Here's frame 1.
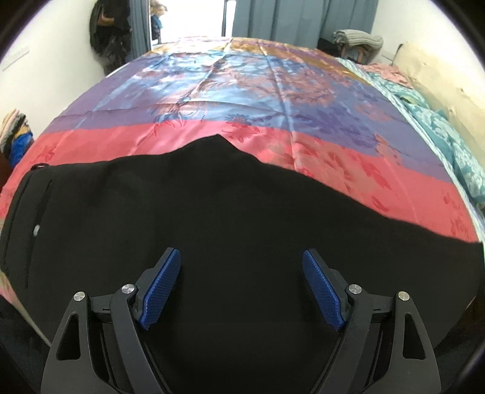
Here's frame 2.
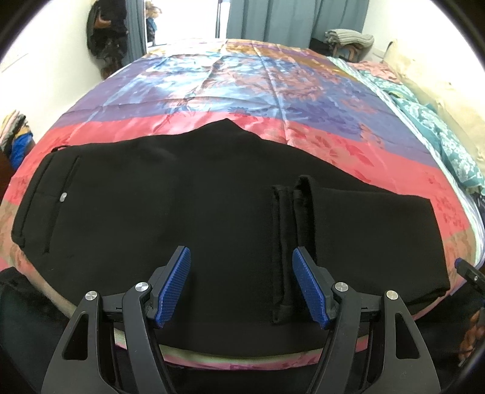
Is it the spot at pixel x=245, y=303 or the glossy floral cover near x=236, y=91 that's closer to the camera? The spot at pixel x=245, y=303
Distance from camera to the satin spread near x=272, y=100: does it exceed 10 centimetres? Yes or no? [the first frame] Yes
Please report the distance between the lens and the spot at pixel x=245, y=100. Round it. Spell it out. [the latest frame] Thirty-six centimetres
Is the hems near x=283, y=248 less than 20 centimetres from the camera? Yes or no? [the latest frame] Yes
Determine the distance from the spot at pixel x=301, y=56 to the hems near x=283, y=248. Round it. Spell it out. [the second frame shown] One hundred thirty-two centimetres
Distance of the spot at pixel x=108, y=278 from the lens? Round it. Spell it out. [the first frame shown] Eleven centimetres
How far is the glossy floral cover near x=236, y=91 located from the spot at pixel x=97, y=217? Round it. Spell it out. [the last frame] Thirty-nine centimetres
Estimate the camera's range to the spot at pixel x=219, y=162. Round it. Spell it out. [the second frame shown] Twenty centimetres
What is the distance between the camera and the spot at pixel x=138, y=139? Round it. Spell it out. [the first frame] Twenty-five centimetres
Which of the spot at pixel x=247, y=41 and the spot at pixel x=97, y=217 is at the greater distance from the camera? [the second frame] The spot at pixel x=247, y=41
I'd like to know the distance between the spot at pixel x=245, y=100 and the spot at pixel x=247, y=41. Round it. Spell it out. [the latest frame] One hundred twenty-seven centimetres
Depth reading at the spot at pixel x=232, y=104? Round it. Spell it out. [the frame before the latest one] Thirty-two centimetres
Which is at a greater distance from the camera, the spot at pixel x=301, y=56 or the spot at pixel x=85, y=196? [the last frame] The spot at pixel x=301, y=56
